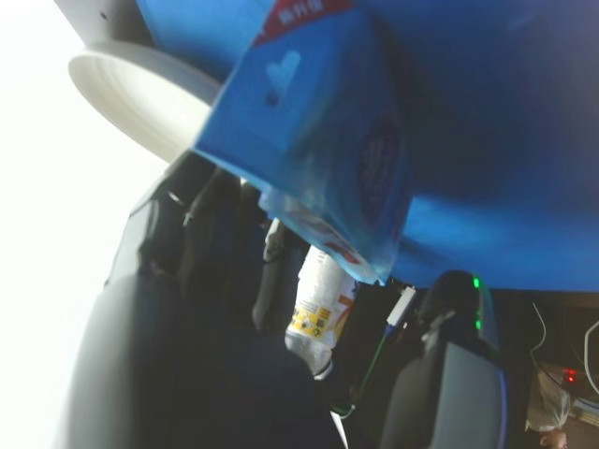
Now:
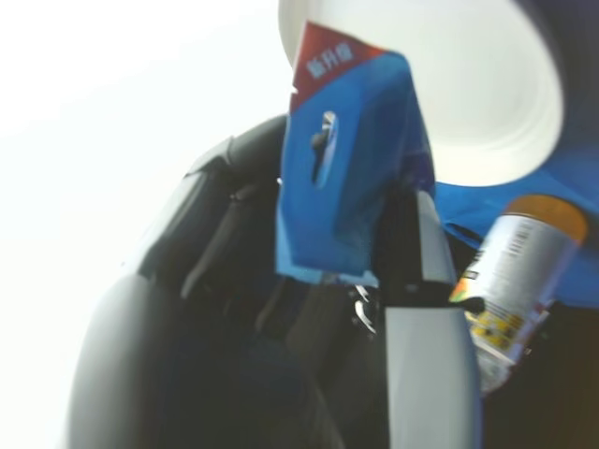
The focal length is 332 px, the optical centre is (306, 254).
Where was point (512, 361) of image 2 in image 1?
[327, 345]
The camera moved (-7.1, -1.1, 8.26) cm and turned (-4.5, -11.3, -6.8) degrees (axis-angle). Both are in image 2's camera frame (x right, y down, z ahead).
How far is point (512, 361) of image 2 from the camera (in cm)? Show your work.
Same point in image 1: (327, 345)
Lens distortion: too large to triangulate
Estimated depth ≈ 21.6 cm
